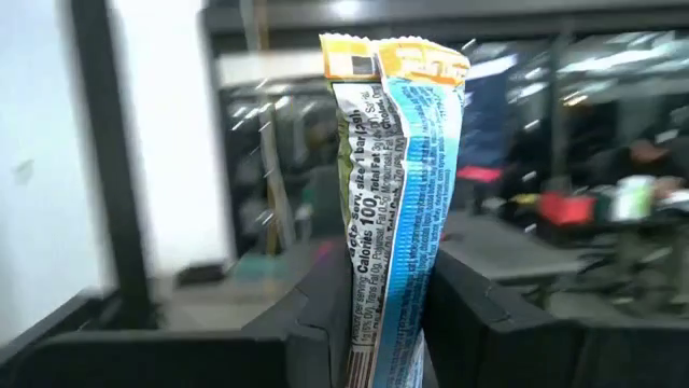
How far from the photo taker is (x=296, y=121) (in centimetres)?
343.9

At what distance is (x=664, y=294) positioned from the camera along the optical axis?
2.517 m

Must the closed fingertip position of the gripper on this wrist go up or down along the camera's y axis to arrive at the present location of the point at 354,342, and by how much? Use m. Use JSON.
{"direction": "down", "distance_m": 0.019}

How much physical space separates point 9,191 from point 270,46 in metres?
2.264

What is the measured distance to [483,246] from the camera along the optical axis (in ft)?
3.419

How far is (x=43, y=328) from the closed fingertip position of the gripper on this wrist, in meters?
0.689

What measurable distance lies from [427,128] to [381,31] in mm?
3586

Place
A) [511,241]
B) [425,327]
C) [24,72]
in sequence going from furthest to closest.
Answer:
[24,72] → [511,241] → [425,327]

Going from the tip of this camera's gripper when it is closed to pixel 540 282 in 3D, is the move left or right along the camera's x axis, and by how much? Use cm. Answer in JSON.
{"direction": "right", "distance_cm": 46.4}

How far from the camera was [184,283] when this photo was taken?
3301mm

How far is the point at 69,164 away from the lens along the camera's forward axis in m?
2.544

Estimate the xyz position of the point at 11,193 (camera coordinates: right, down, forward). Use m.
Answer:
(-2.223, -0.005, 2.259)

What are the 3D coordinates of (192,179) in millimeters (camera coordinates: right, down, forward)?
(-1543, -144, 3381)

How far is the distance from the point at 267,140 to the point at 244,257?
50.81 inches

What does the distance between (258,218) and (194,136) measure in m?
1.021

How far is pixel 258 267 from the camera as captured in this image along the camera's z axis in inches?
141.17

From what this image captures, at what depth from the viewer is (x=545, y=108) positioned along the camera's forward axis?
338.8cm

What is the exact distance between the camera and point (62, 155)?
2.501m

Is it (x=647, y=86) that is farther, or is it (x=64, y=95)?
(x=647, y=86)

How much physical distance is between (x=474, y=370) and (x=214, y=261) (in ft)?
12.552

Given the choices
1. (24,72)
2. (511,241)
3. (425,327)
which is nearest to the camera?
(425,327)

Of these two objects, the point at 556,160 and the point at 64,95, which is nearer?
the point at 64,95

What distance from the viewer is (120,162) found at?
37.2 centimetres

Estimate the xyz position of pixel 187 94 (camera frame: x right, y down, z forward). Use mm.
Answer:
(-1522, -932, 3238)

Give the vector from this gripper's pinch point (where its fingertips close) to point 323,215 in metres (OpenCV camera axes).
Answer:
(-0.251, 0.165, 2.991)

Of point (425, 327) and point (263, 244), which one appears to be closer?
point (425, 327)

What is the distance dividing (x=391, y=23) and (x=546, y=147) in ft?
6.370
